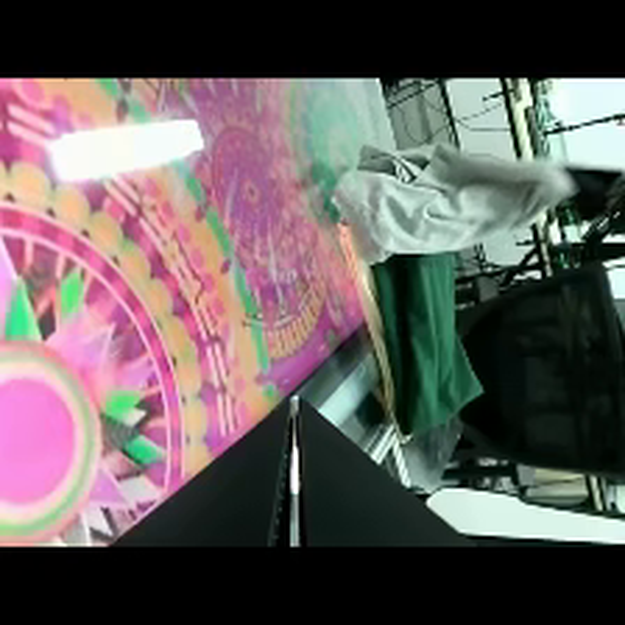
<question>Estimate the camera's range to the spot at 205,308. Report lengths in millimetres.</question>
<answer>607 millimetres</answer>
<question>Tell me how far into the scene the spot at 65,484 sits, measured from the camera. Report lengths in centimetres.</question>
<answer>44.4 centimetres</answer>
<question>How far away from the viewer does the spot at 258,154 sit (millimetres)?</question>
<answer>731 millimetres</answer>
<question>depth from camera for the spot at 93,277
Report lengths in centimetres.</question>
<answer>49.3 centimetres</answer>
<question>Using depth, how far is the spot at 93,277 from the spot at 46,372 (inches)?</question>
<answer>3.3 inches</answer>
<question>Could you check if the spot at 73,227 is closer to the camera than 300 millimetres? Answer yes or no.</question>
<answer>no</answer>
